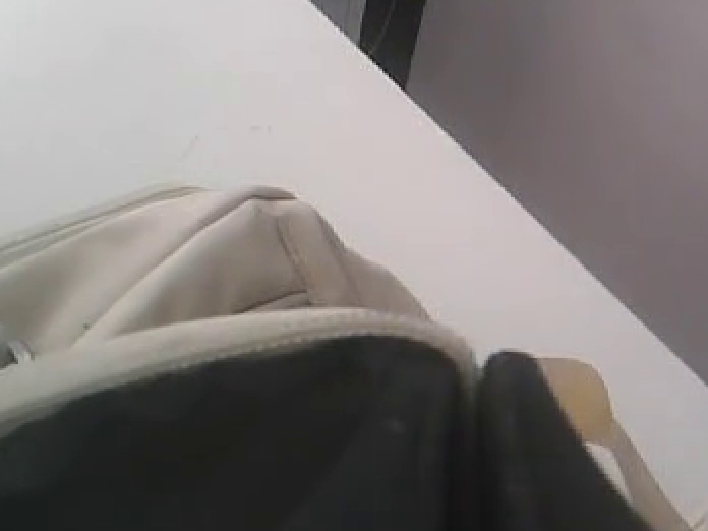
distance camera the surface at (361, 186)
Use meters. Return JSON. -> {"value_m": 0.594}
Which is further off, the surface at (80, 188) or the surface at (552, 186)? Return JSON. -> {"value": "surface at (552, 186)"}
How far does the camera sit from the surface at (194, 169)? Use meters. Return JSON. -> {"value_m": 0.588}
How far is the surface at (342, 180) from me, looking through this camera? Use meters. Return JSON. -> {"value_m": 0.596}
What's the 3D distance the surface at (434, 304) to the surface at (342, 180)? Use meters. Return JSON. -> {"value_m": 0.103}
